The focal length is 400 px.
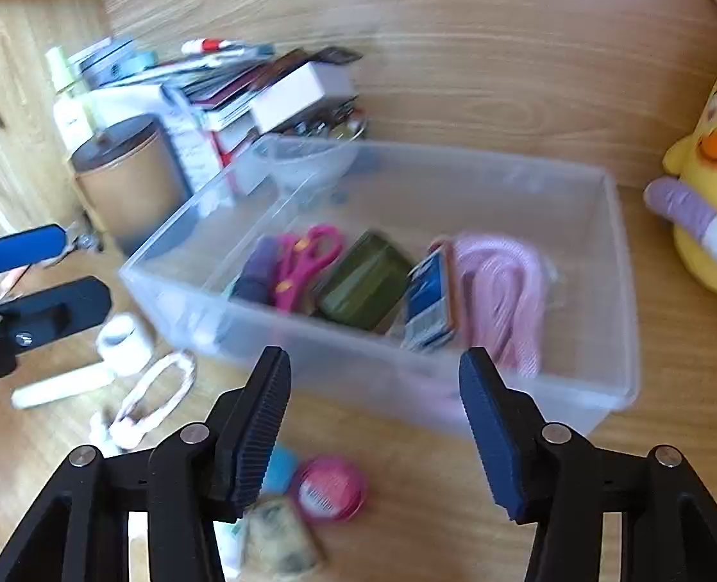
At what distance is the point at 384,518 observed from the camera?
16.5cm

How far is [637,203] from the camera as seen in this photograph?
0.287m

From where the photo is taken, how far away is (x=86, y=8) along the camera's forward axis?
32.6 centimetres

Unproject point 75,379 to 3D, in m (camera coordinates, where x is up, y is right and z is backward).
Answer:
(-0.068, -0.204, -0.229)

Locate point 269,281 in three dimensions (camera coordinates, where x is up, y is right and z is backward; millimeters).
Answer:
(6, -58, -252)

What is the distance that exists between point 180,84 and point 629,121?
1.242ft

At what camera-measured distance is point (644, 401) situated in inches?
6.85

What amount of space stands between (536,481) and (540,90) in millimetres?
321

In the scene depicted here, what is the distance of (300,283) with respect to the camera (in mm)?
255

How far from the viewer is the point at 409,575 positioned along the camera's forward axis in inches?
5.64

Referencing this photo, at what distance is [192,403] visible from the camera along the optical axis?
22.4 centimetres

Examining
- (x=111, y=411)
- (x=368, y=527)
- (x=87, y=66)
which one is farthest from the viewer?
(x=87, y=66)

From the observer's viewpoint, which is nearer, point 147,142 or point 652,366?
point 652,366

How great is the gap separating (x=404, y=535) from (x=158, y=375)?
186 millimetres

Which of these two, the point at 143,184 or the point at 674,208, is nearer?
the point at 674,208

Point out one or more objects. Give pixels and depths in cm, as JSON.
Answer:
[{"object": "crumpled packet", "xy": [281, 543], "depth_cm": 15.1}, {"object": "round pink tin", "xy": [330, 489], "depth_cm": 16.8}]

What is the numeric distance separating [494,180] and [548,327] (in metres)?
0.100

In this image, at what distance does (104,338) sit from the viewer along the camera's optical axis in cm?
24.0
